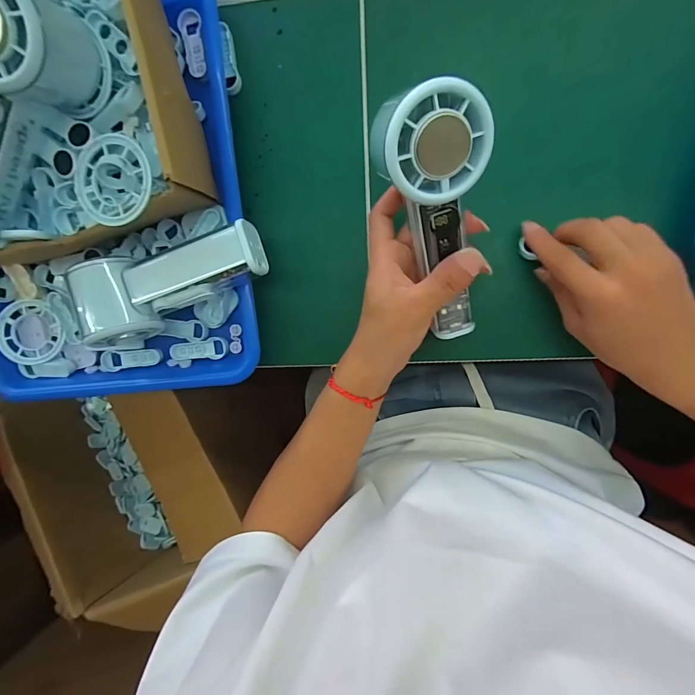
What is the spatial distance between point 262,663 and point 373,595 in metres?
0.065

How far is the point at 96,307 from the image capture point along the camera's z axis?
0.919ft

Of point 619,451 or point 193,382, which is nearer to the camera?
point 193,382

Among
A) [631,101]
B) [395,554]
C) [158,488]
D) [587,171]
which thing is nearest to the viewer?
[395,554]

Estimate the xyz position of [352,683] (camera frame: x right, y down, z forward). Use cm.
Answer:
(0.2, 15.5, 17.1)

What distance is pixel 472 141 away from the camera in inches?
7.68

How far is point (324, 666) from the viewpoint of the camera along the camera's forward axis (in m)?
0.181

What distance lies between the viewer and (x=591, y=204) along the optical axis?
31.8 cm

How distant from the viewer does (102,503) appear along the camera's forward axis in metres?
0.724

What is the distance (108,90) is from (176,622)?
0.361m

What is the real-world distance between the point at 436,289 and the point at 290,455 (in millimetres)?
170

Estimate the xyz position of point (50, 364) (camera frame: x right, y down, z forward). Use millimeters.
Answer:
(-269, 15, 337)

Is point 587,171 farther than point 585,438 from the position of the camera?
No

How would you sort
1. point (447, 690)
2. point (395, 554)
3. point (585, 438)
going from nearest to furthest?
point (447, 690) → point (395, 554) → point (585, 438)

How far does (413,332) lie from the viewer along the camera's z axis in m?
0.244

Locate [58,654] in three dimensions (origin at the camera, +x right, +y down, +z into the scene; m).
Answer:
(-0.678, 0.720, 0.872)

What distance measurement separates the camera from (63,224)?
268 mm

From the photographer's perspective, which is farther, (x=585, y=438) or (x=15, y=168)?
(x=585, y=438)

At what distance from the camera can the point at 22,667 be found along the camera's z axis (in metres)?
0.839

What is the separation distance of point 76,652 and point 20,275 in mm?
1035

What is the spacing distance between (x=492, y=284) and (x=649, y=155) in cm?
14.3

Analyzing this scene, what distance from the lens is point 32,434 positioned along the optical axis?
0.653 metres

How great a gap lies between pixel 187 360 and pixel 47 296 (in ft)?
0.448
